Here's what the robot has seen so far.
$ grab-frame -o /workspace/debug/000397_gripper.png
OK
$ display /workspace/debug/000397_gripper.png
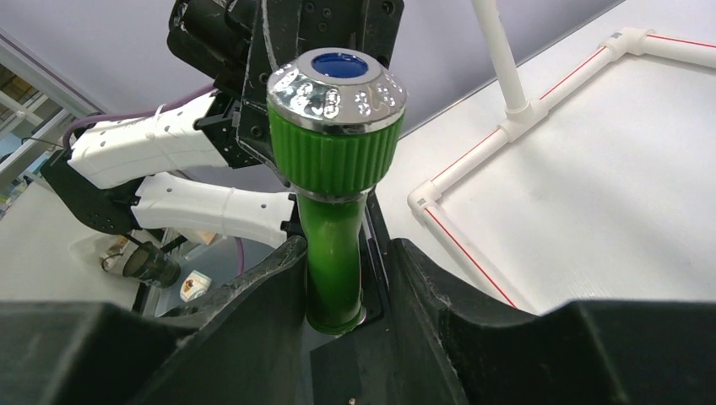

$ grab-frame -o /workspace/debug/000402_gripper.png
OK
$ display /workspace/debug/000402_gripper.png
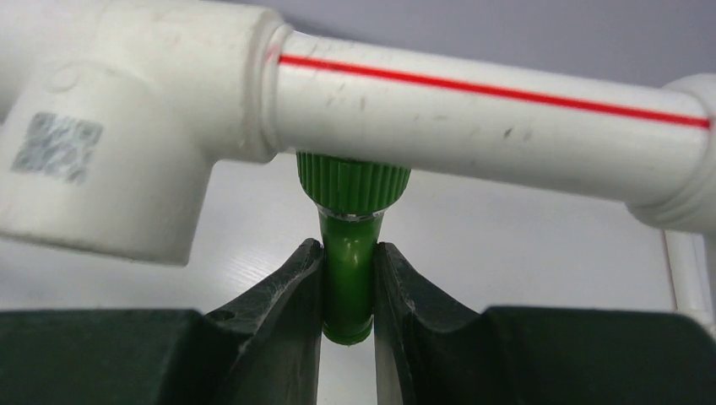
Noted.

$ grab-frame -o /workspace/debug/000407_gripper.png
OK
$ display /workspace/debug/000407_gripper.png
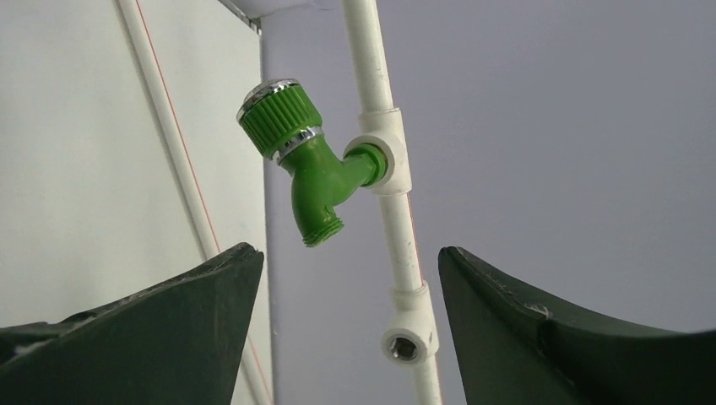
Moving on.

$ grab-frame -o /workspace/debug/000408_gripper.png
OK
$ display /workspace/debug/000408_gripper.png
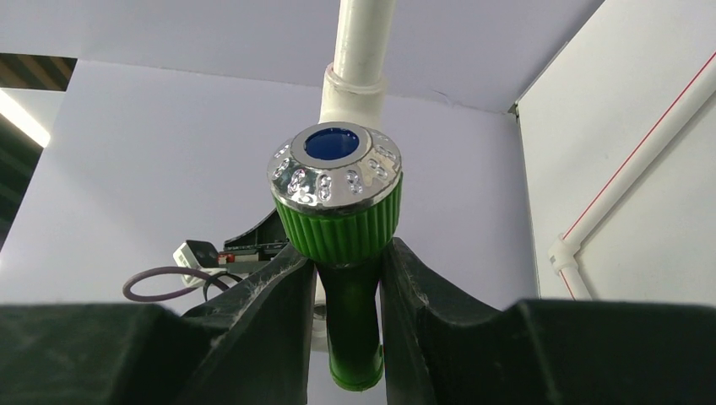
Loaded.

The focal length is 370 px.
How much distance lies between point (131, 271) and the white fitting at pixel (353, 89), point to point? 600mm
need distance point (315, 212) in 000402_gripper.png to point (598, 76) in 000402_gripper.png 408mm
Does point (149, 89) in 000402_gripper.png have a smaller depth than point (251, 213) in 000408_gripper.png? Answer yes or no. yes
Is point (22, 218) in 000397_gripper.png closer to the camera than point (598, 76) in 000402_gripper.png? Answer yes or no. no
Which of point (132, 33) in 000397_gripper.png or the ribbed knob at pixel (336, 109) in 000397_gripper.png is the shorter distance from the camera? the ribbed knob at pixel (336, 109) in 000397_gripper.png
